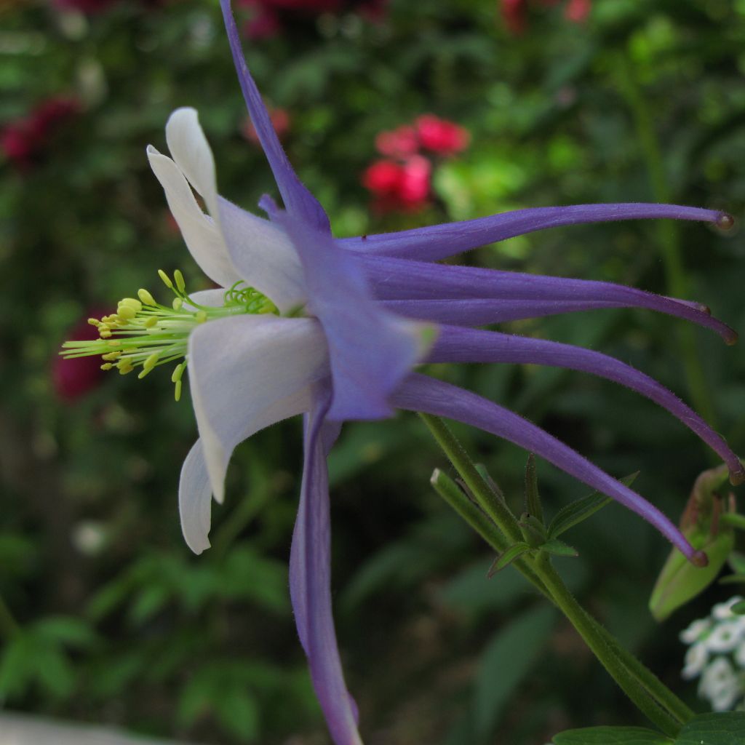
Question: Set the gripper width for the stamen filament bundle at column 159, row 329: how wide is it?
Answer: Roughly 0.009 m.

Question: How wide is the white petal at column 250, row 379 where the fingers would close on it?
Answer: Roughly 0.009 m.

